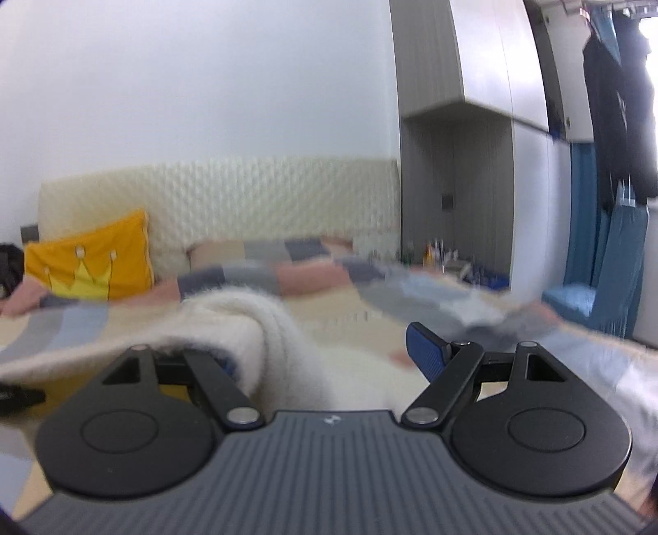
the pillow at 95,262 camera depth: 89 cm.
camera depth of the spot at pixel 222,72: 121 cm.
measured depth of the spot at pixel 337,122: 145 cm.
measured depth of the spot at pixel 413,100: 136 cm.
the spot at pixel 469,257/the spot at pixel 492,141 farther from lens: The spot at pixel 469,257.
